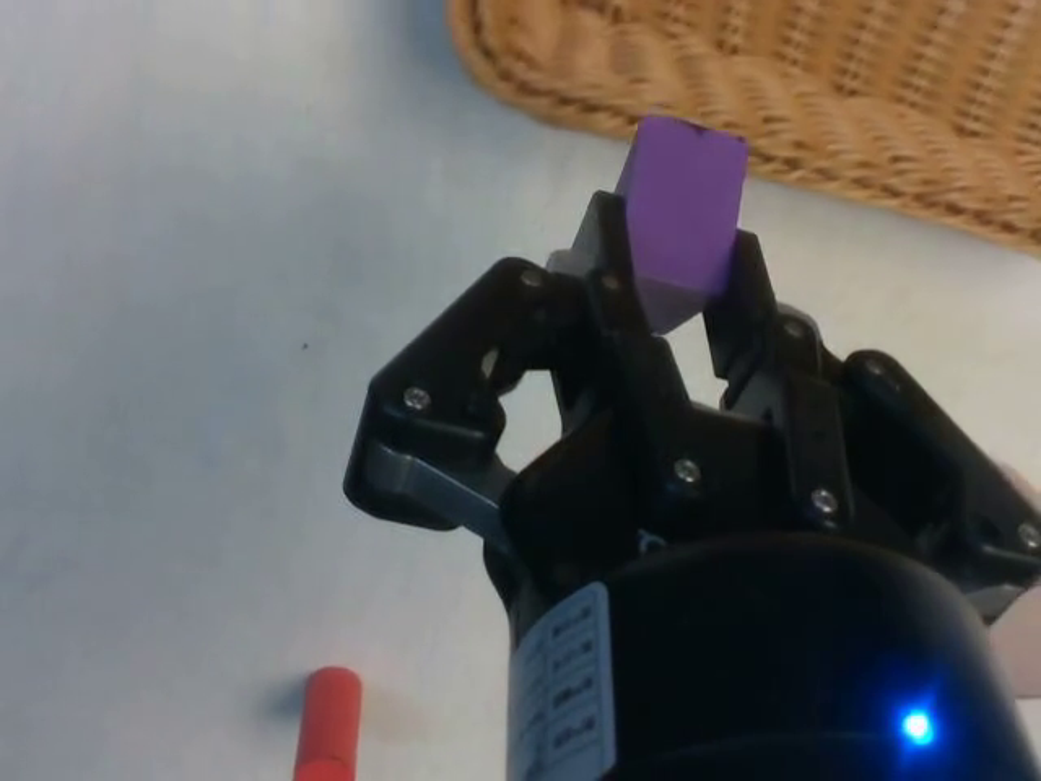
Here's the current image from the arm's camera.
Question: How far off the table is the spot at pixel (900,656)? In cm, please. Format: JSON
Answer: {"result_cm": 30.9}

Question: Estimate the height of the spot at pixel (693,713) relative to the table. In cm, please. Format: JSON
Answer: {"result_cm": 31.5}

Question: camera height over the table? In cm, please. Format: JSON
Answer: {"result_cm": 38.8}

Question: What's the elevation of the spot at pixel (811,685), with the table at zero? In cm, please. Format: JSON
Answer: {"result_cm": 31.4}

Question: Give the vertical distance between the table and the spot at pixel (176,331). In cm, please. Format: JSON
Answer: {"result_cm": 0.0}

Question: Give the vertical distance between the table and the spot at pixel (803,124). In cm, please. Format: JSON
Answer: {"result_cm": 4.6}

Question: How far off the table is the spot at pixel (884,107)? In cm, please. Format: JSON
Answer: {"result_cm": 1.6}

